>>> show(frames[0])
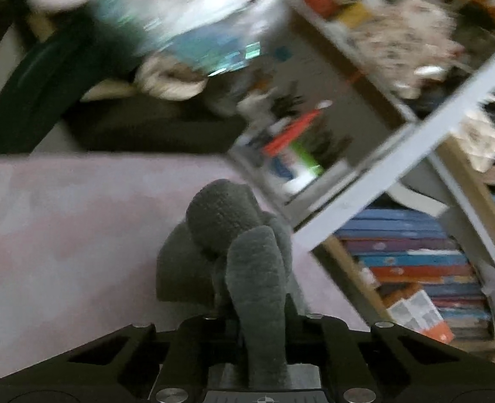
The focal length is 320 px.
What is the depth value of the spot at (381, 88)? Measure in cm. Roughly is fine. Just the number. 53
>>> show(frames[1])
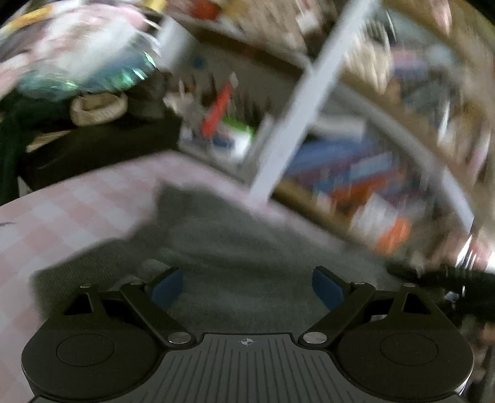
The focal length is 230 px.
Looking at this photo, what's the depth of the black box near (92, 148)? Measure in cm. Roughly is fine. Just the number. 25
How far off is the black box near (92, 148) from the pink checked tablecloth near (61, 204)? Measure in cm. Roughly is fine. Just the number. 12
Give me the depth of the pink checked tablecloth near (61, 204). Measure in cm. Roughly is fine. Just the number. 17
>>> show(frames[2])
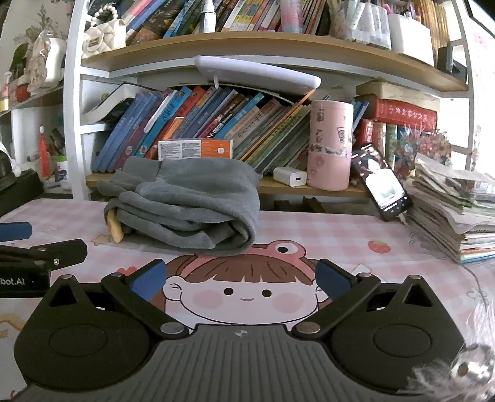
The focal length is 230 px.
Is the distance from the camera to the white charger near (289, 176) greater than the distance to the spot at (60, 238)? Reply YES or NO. YES
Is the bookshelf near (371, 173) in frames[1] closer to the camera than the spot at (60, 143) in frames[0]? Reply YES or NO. NO
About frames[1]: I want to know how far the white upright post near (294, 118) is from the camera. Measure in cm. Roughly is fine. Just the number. 40
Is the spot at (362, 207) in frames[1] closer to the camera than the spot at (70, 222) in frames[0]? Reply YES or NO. NO
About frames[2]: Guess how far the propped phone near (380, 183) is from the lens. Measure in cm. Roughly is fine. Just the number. 39
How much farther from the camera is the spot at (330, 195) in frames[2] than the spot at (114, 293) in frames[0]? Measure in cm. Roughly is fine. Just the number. 24
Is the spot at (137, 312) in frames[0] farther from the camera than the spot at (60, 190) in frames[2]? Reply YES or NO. NO
